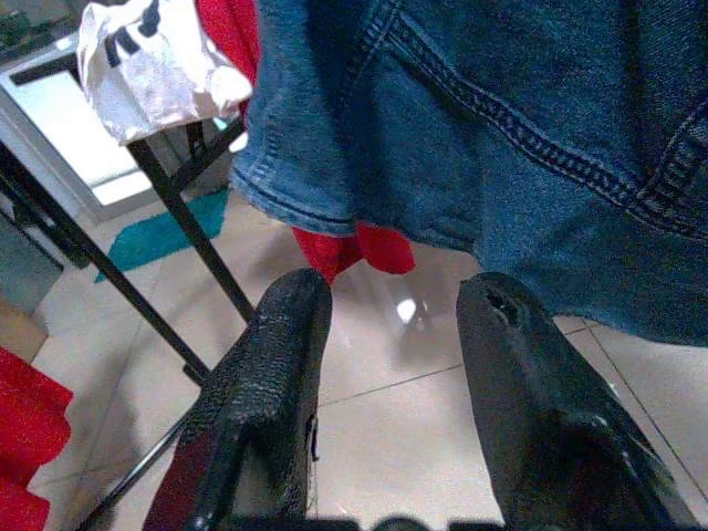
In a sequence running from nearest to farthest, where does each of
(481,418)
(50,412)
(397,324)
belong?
(481,418), (50,412), (397,324)

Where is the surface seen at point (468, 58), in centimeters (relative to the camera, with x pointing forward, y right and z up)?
(17.5, 4.5, 8.2)

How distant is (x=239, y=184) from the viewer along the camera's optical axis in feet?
0.779

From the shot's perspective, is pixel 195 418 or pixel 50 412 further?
pixel 50 412

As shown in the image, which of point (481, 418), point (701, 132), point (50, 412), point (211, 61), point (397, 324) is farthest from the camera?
point (397, 324)

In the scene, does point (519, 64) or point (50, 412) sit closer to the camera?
point (519, 64)

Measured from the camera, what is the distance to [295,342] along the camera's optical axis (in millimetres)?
71

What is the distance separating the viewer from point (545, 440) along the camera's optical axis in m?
0.062

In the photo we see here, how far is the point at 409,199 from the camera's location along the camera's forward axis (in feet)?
0.851

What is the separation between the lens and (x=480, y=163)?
213mm

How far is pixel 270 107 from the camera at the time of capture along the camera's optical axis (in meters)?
0.208

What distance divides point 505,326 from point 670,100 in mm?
119

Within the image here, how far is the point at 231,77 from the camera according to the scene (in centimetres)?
41.8

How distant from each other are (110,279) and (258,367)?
75.6cm

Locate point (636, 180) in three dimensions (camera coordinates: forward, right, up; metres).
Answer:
(0.172, 0.110, 0.033)

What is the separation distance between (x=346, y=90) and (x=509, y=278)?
0.476 ft

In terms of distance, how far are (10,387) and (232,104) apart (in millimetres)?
588

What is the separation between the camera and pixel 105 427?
1049 mm

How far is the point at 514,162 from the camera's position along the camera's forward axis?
0.638 ft

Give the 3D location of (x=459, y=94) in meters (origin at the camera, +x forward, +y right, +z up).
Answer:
(0.189, 0.044, 0.073)

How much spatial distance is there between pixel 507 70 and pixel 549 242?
83 millimetres

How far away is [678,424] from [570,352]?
2.674 feet

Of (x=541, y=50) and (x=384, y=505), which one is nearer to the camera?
(x=541, y=50)
